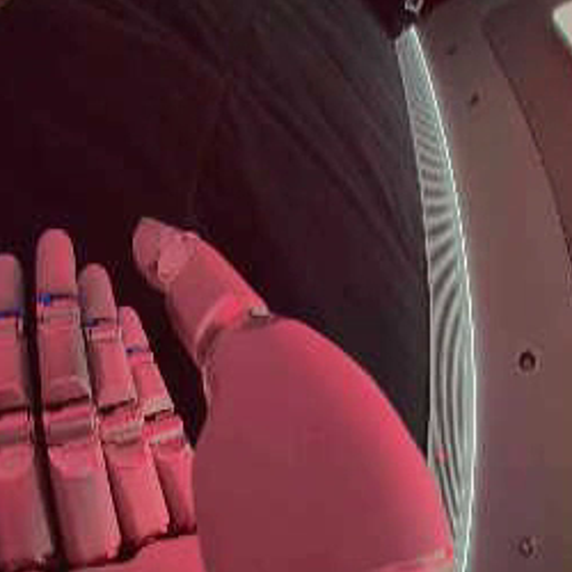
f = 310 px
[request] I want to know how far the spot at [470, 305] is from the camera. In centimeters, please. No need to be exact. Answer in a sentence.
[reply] The spot at [470, 305] is at a depth of 162 cm.
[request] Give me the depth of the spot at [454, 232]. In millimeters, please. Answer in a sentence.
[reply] The spot at [454, 232] is at a depth of 1757 mm.
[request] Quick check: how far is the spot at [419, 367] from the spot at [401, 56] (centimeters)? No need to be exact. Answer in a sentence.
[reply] The real-world distance between the spot at [419, 367] and the spot at [401, 56] is approximately 209 cm.
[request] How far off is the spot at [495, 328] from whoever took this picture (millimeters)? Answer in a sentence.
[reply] The spot at [495, 328] sits 1486 mm from the camera.
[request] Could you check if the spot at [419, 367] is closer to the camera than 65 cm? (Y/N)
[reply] N.
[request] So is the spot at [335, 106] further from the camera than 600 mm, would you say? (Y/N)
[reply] Y.
